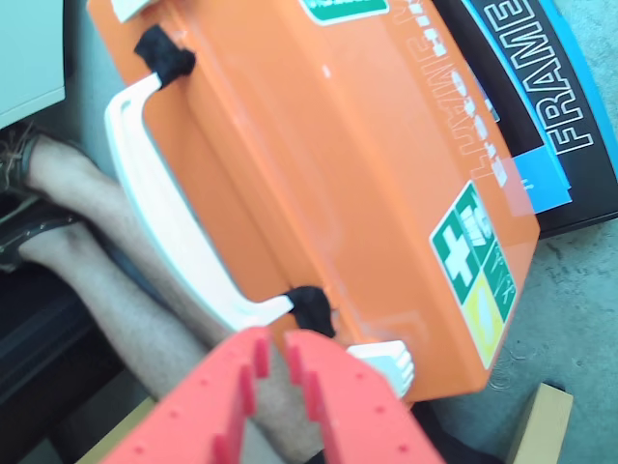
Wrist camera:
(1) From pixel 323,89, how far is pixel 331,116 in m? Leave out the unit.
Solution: 0.012
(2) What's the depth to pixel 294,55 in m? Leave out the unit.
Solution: 0.153
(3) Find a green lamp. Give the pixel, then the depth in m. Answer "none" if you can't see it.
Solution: none
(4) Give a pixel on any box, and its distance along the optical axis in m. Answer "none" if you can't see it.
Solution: 337,164, 0.160 metres
